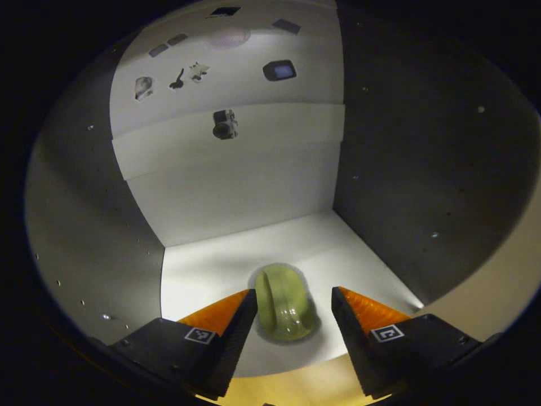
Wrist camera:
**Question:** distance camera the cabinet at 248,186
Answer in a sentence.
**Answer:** The camera sees the cabinet at 248,186 at a depth of 28.7 cm.

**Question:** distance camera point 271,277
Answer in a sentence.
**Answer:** The camera sees point 271,277 at a depth of 20.3 cm.

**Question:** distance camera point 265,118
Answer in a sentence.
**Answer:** The camera sees point 265,118 at a depth of 22.9 cm.

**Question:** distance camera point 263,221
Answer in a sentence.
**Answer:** The camera sees point 263,221 at a depth of 33.6 cm.

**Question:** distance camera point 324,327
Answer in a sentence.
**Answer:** The camera sees point 324,327 at a depth of 16.2 cm.

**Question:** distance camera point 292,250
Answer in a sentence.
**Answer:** The camera sees point 292,250 at a depth of 28.1 cm.

